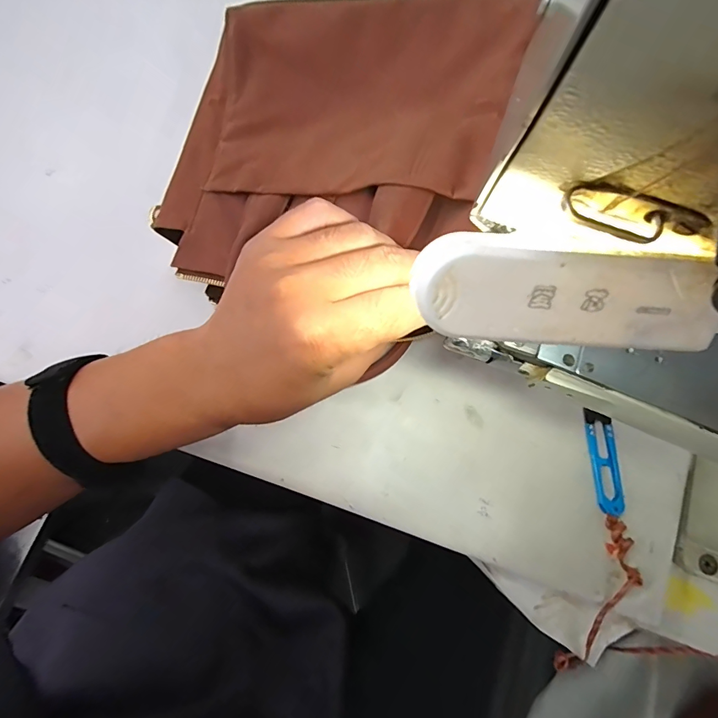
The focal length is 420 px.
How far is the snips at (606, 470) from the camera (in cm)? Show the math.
Opposite edges: (596, 412), (613, 517)
Actual span: about 8.5 cm
Apparent span = sqrt((613 - 596)^2 + (517 - 412)^2) = 106 px
Depth = focal length * actual span / apparent span = 420 * 8.5 / 106 = 33.7 cm
